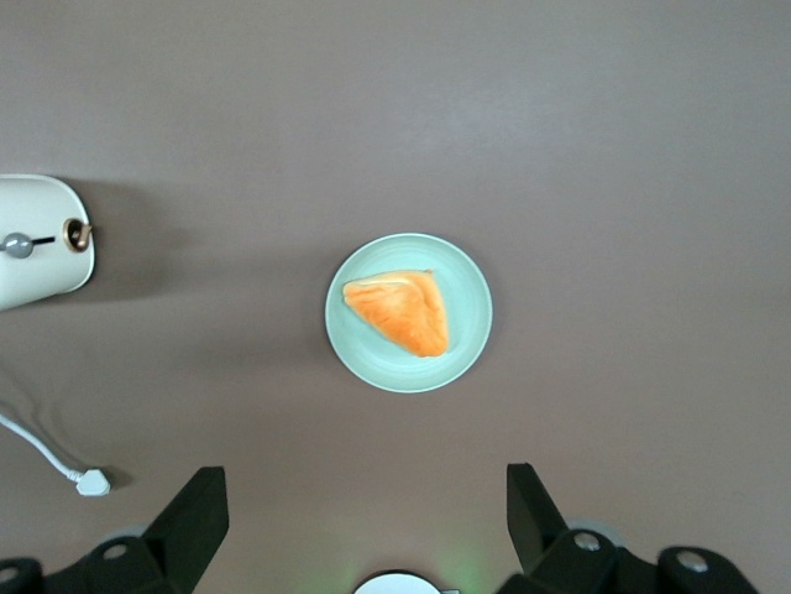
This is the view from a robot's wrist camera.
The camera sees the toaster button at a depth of 429 mm.
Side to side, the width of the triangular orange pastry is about 96 mm.
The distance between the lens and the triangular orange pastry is 549 mm.
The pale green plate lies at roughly 589 mm from the camera.
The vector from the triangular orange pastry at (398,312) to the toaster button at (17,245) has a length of 372 mm.
